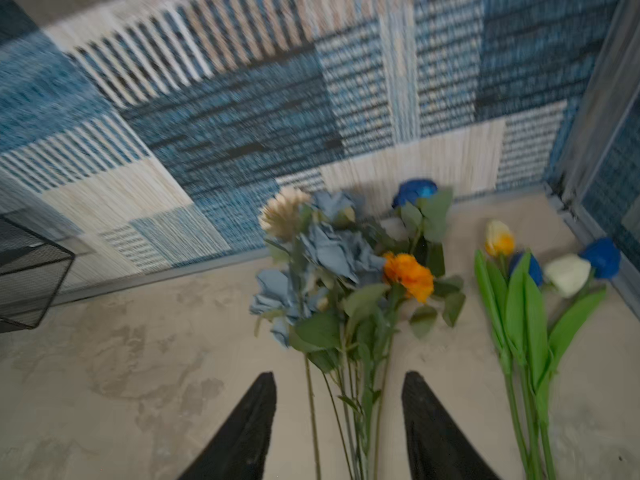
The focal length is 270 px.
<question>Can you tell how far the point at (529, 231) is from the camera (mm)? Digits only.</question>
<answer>341</answer>
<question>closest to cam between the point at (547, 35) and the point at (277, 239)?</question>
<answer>point at (547, 35)</answer>
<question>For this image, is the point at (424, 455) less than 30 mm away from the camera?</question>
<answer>No.</answer>
